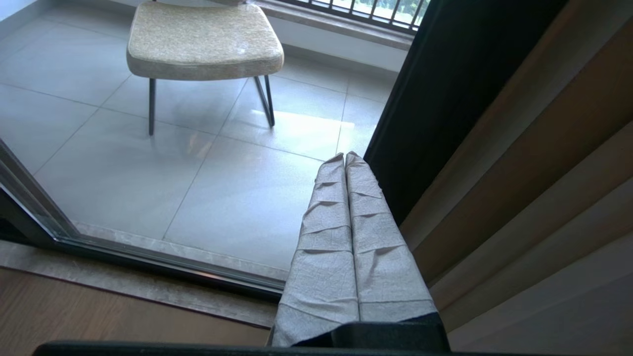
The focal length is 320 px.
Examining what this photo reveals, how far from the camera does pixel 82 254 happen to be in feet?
3.653

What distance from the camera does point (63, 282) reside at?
107.1 cm

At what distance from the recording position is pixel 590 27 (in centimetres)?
30.1

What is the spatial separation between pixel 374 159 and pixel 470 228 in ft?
0.619

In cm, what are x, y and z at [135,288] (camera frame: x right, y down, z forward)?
(-64.7, 36.6, 110.9)

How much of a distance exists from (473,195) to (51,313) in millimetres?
1289

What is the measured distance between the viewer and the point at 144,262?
1.120 metres

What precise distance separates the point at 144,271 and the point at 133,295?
0.085 metres

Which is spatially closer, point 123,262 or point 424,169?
point 424,169

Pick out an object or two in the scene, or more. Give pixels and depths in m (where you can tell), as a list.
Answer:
- curtains (544,188)
- stone sill (123,287): 1.101 m

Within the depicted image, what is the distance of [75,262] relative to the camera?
43.96 inches

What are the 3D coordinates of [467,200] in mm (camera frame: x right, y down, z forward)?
(215, 26, 470)

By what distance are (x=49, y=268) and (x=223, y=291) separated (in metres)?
0.592

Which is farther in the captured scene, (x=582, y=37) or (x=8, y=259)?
(x=8, y=259)

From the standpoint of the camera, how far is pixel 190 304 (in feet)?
3.647

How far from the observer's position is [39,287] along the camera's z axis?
1.052m

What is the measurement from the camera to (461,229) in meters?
0.521

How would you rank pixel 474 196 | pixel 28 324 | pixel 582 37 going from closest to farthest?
pixel 582 37, pixel 474 196, pixel 28 324
